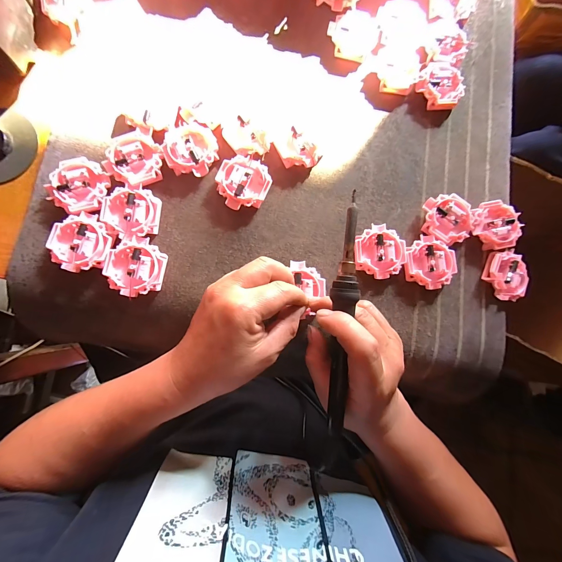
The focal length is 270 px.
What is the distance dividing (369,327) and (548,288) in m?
0.738

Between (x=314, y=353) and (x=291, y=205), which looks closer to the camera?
(x=314, y=353)

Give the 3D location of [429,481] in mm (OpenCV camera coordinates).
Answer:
(144, 194, 266)

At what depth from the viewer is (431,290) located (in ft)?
0.940

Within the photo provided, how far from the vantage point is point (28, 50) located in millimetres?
287

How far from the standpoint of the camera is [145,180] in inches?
10.61

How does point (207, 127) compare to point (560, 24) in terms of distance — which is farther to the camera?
point (560, 24)

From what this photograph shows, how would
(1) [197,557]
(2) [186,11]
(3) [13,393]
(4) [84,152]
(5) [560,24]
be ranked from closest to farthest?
1. (1) [197,557]
2. (4) [84,152]
3. (2) [186,11]
4. (5) [560,24]
5. (3) [13,393]

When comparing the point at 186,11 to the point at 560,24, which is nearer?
the point at 186,11

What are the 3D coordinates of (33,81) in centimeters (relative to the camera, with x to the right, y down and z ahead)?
(-26.6, -21.4, 29.5)

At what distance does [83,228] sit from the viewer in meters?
0.256

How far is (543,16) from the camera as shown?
602mm

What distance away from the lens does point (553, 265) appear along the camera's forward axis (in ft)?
2.207

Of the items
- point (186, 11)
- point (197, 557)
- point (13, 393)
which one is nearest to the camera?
point (197, 557)

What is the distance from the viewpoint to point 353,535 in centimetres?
22.4

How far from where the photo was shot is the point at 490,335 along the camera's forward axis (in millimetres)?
290

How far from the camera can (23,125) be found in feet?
0.926

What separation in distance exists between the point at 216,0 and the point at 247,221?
0.269m

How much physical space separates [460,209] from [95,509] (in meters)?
0.419

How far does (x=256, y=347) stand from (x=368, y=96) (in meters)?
0.307

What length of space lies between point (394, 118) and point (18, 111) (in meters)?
0.405

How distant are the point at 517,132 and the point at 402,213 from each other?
595mm

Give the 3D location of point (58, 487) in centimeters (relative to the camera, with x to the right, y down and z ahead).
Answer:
(-18.7, 17.3, 23.1)
